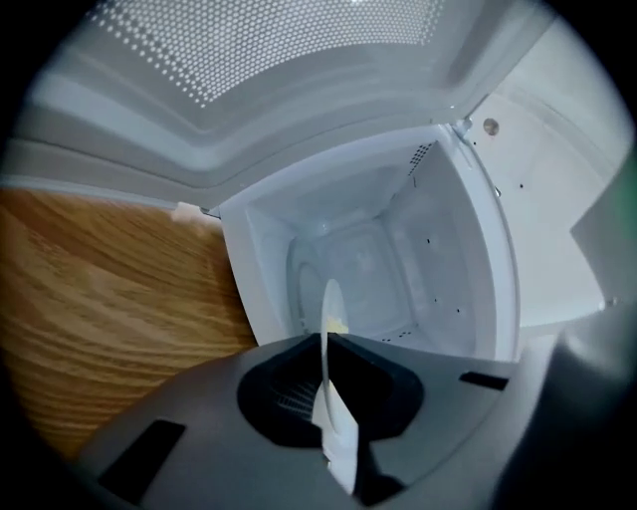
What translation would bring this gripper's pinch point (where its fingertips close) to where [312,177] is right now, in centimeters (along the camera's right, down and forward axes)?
(-1.6, -12.4, 1.1)

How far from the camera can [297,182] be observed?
0.398 ft

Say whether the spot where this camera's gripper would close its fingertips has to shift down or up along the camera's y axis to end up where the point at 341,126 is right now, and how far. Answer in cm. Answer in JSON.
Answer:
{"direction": "up", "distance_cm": 14.9}

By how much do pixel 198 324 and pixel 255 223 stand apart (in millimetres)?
96

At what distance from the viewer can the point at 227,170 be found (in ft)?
0.318

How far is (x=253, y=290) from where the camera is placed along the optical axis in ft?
0.391

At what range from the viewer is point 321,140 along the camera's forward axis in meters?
0.095

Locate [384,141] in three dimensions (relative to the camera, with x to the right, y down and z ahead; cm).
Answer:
(5.1, -9.4, 9.7)

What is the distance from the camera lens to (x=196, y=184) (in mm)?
96

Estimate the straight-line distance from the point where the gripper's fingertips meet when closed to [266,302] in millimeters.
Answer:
56

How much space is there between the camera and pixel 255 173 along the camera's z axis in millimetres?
106

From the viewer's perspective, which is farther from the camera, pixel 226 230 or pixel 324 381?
pixel 226 230

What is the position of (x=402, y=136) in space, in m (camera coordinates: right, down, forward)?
(0.066, -0.099, 0.093)

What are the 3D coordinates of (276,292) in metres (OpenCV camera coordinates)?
(-0.039, 0.029, 0.127)

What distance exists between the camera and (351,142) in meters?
0.101

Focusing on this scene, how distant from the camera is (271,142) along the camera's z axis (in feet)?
0.293

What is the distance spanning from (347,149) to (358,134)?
0.014 m

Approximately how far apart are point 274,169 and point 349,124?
0.067 m

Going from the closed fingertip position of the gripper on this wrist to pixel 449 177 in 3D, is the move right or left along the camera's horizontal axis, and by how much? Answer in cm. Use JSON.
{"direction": "right", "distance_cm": 10.4}

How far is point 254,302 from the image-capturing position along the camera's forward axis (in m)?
0.119

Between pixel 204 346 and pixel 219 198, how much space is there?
123mm

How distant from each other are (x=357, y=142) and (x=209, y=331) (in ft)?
0.623

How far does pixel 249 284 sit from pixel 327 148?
127 millimetres

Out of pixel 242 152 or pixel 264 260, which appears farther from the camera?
pixel 264 260
